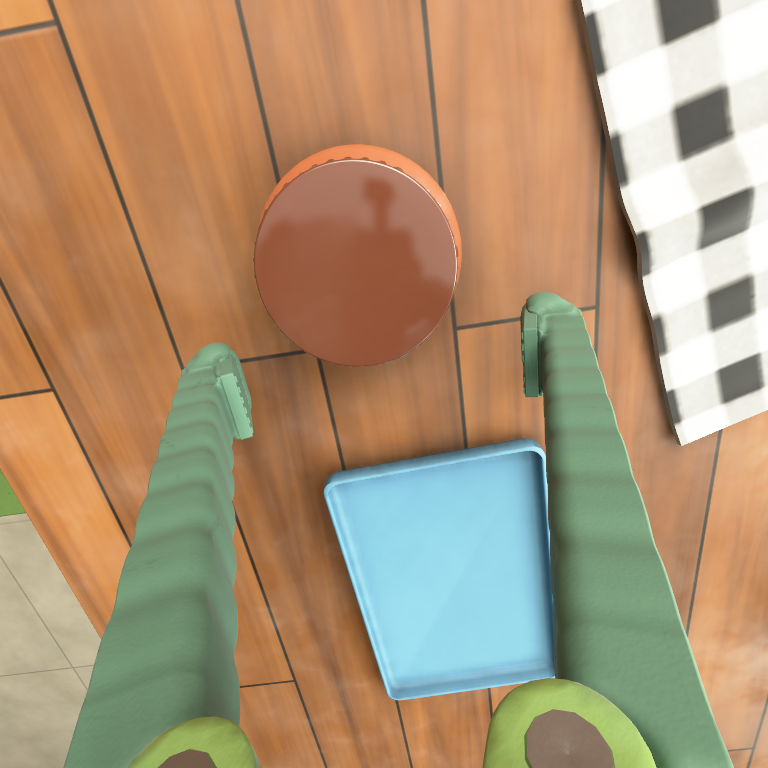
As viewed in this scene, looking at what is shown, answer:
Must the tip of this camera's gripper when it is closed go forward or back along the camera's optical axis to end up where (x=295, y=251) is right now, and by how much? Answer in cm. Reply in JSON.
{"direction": "back", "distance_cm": 5.8}

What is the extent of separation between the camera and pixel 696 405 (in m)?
0.271

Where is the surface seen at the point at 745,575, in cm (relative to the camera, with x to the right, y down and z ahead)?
(26.8, 14.2, 33.3)

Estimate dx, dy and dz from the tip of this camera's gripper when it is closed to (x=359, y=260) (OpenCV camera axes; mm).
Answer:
(-8, -34, -56)

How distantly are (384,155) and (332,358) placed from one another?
0.288 ft

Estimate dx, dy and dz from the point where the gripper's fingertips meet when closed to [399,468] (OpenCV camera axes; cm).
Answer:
(1.1, 6.7, 4.5)

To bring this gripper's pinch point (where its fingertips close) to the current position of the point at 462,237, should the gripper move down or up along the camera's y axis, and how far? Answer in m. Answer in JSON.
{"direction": "up", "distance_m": 0.062}

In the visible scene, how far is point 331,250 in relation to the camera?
0.175 metres

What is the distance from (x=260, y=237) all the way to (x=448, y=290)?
77 millimetres

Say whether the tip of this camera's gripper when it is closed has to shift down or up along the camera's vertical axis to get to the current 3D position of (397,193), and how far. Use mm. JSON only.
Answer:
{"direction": "up", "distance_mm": 56}

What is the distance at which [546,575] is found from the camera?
1.059 feet

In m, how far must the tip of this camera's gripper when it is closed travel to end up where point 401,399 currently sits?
0.048

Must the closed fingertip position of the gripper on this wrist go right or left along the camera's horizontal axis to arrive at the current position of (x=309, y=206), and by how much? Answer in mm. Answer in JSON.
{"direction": "left", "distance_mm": 27}

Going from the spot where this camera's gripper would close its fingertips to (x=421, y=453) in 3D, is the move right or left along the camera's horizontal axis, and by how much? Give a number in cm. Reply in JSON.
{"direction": "right", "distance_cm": 2.6}

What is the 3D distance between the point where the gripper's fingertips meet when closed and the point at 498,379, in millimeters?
79

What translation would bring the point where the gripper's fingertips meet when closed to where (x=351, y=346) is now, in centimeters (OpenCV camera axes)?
(-1.2, -0.1, -4.2)

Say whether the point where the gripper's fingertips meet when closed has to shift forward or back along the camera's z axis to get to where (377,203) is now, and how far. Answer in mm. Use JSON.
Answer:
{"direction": "back", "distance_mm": 65}

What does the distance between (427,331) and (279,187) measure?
0.089 metres

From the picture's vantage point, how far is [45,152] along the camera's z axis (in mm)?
217

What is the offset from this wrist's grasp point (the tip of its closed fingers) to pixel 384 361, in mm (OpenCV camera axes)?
(2, 5, -39)
